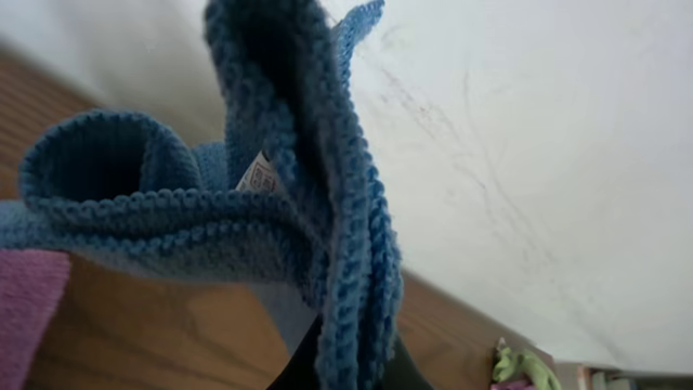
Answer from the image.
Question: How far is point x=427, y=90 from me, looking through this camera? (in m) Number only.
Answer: 0.259

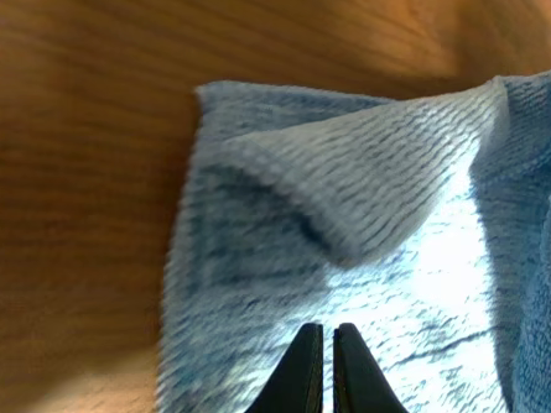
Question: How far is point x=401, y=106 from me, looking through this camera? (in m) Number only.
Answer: 0.096

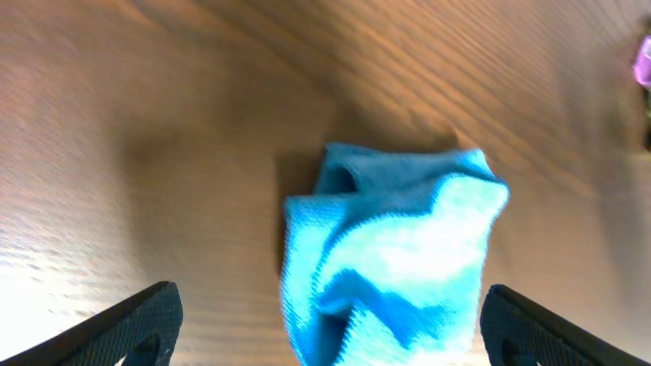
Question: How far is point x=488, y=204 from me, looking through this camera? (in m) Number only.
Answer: 0.209

